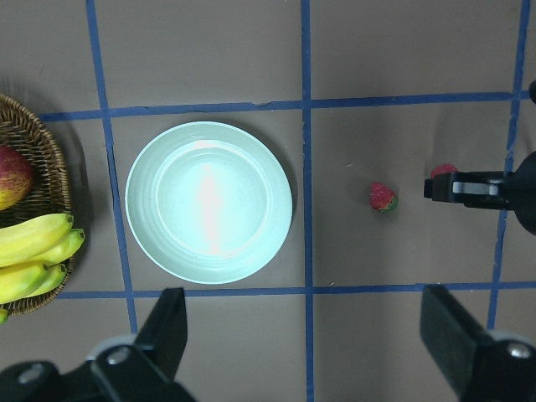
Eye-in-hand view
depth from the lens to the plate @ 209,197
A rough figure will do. ~48 centimetres.
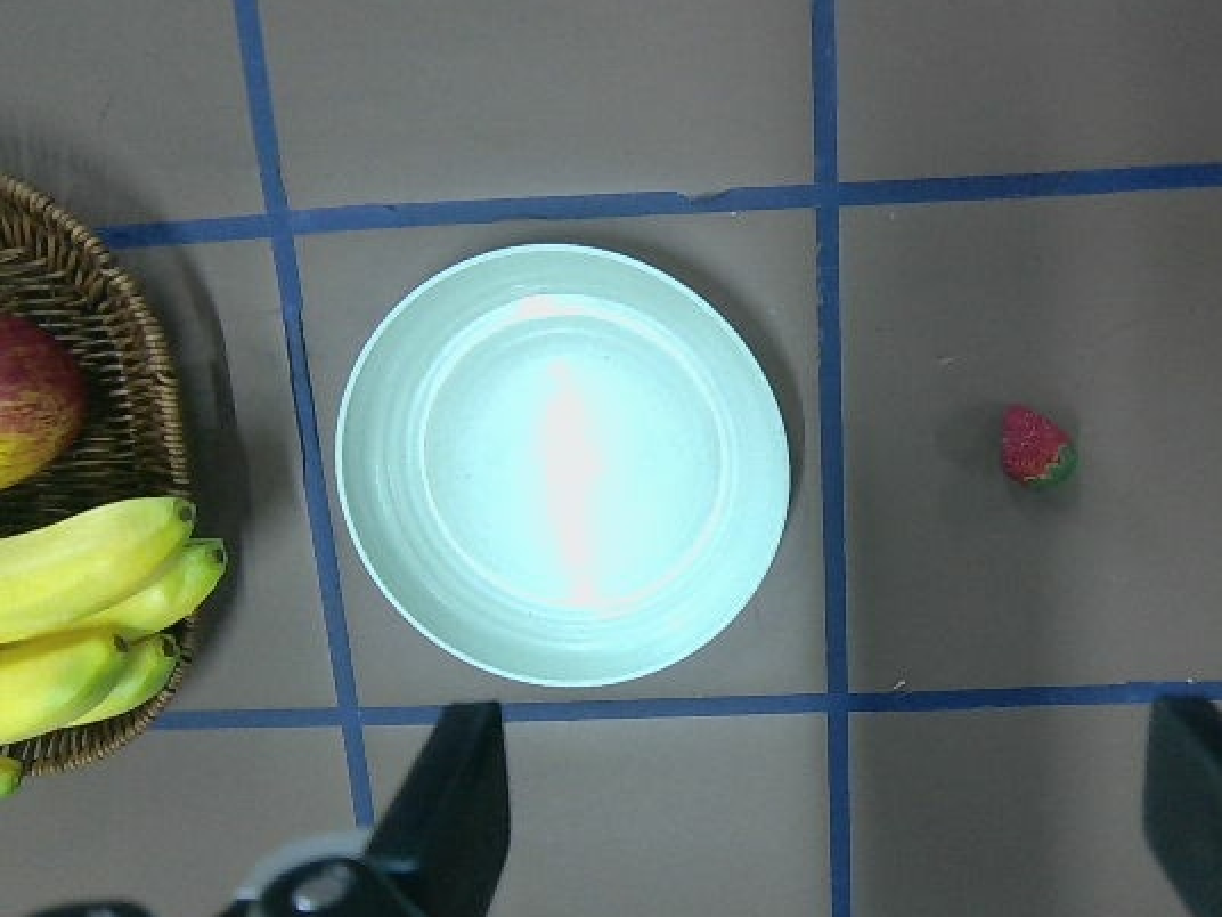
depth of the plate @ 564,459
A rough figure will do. ~48 centimetres.
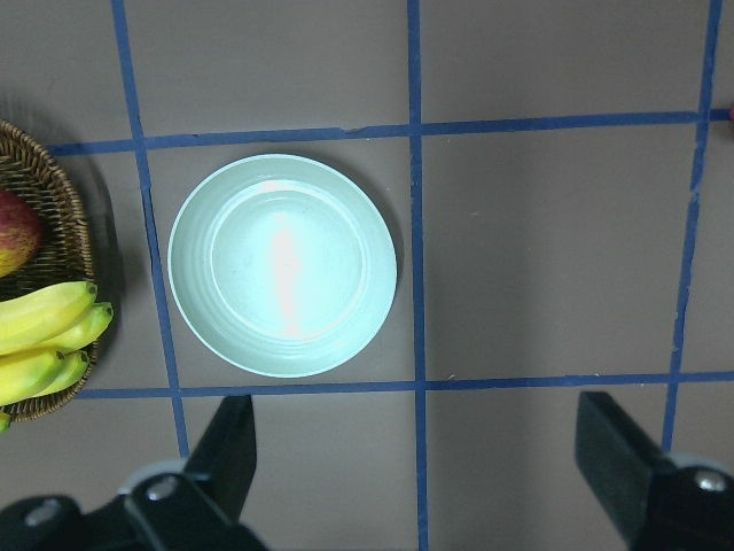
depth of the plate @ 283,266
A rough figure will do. ~48 centimetres.
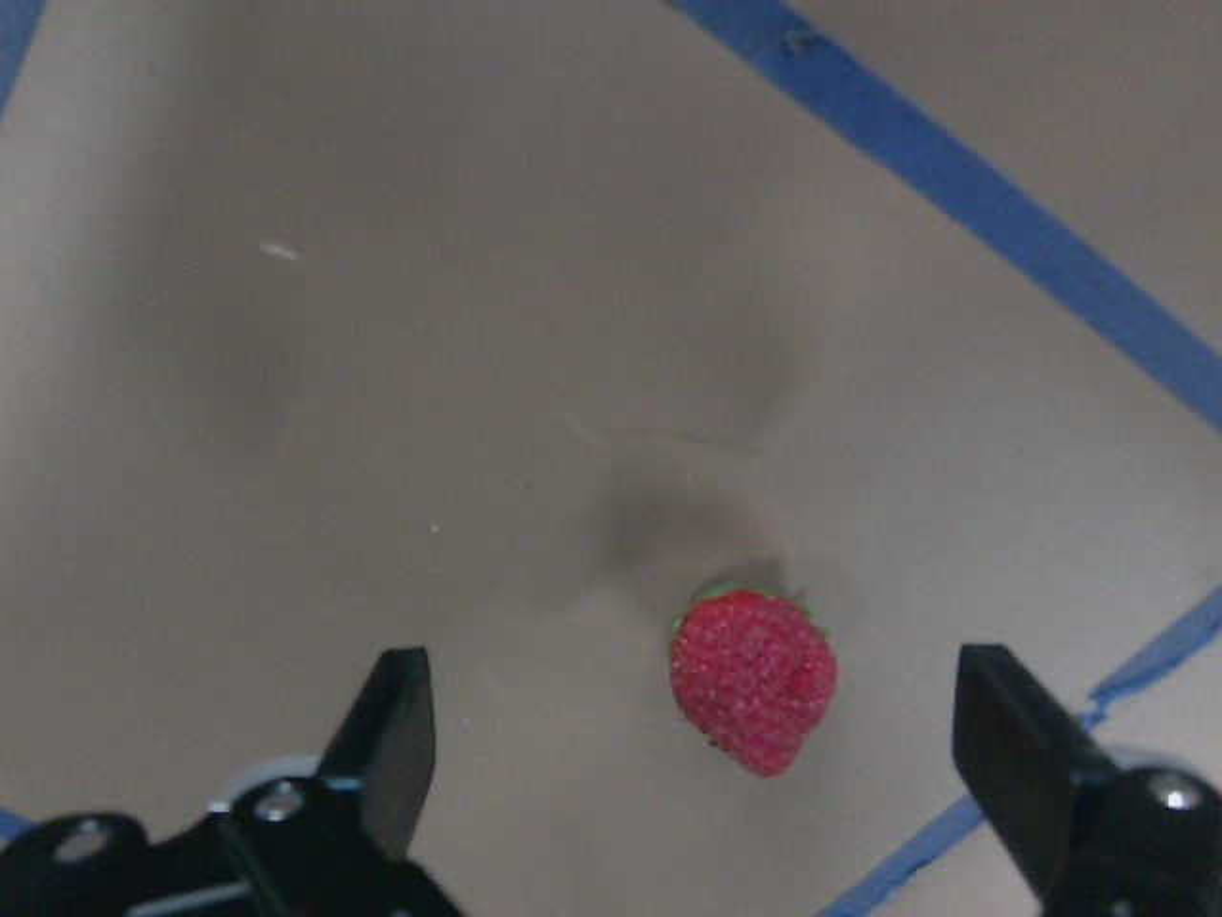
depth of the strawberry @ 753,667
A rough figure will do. ~16 centimetres.
